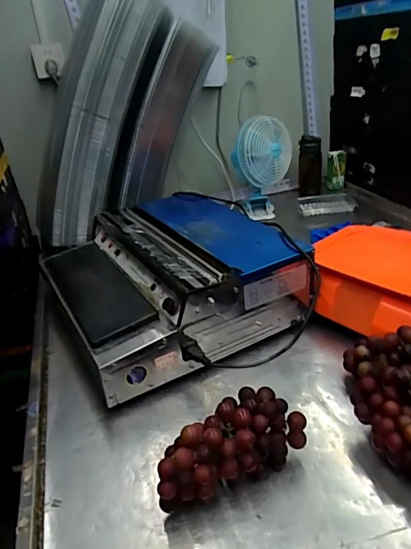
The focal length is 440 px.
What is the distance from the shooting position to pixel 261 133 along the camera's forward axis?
4.335 ft

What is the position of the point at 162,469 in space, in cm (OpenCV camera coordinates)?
(-5.2, 24.1, 54.2)

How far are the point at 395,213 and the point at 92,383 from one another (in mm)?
1111

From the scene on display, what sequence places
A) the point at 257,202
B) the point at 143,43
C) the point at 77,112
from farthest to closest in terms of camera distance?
the point at 257,202 > the point at 77,112 > the point at 143,43

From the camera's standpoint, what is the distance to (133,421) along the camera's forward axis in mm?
744

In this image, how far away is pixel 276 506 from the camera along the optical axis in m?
0.564

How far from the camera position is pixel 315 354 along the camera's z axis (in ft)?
2.820

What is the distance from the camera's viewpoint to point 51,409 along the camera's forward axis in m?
0.807

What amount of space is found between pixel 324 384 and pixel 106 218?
715 mm

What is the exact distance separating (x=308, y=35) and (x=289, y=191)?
559 millimetres

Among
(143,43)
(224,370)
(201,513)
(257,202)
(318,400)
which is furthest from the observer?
(257,202)

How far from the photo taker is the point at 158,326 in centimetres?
79.5

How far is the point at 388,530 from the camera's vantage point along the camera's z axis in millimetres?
526

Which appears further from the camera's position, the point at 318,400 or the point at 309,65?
the point at 309,65

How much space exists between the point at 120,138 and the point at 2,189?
43.2 centimetres

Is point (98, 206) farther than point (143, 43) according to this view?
Yes

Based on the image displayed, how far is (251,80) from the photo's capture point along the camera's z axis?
5.406ft

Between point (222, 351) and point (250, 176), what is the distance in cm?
84.1

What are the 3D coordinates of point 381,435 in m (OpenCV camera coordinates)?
(0.237, 0.217, 0.591)

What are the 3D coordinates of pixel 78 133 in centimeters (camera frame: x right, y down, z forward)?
(-36.0, -40.0, 124.3)

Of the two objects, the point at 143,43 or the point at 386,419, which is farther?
the point at 143,43

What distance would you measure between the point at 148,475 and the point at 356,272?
57.7 centimetres

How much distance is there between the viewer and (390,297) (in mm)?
790
